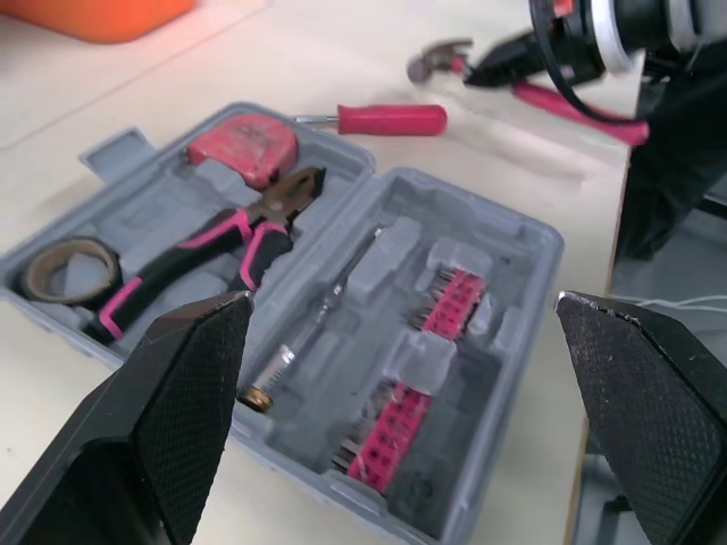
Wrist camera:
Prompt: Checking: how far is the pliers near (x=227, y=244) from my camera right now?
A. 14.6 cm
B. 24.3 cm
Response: B. 24.3 cm

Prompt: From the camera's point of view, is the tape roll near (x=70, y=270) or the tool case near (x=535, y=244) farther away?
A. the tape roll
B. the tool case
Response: B. the tool case

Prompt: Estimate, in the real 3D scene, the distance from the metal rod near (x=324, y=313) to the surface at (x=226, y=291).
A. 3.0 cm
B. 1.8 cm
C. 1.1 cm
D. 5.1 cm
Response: D. 5.1 cm

